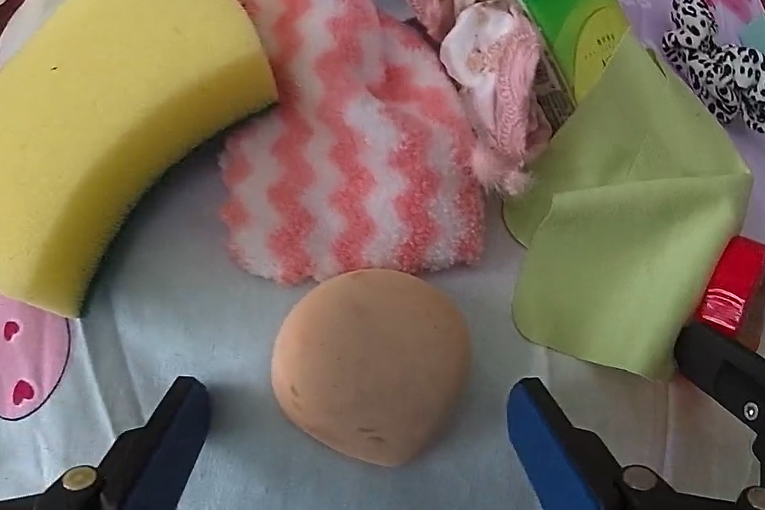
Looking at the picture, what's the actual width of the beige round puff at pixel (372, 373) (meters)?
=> 0.048
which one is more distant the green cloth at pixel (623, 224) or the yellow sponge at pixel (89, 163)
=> green cloth
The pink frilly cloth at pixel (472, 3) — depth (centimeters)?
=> 11.4
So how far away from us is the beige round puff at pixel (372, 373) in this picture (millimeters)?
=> 106
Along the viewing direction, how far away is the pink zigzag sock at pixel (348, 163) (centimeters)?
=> 12.2
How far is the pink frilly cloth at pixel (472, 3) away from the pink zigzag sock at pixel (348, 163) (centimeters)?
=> 5.8
